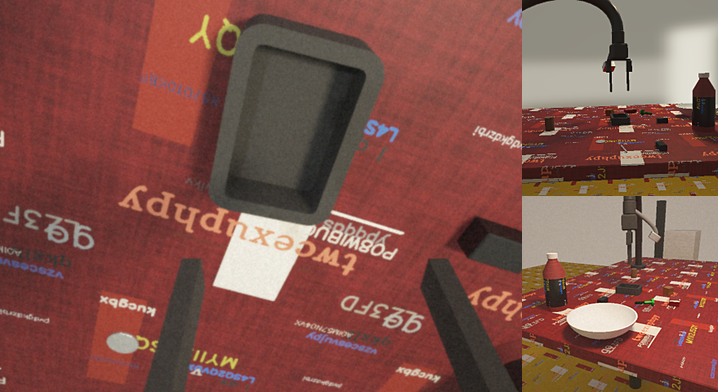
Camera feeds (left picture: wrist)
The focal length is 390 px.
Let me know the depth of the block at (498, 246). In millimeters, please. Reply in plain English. Along the camera's viewing axis, the block at (498, 246) is 224 millimeters out.
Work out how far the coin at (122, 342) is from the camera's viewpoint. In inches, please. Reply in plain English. The distance between the lens and the coin at (122, 342) is 12.1 inches.
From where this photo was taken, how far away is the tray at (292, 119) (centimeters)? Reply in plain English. The distance from the camera to the tray at (292, 119) is 20.1 centimeters.
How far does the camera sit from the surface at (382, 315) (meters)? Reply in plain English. The surface at (382, 315) sits 0.285 meters from the camera.
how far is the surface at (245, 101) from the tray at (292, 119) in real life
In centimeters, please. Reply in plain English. The direct distance between the tray at (292, 119) and the surface at (245, 101) works out to 2.6 centimeters.
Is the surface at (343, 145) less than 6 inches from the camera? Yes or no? No.
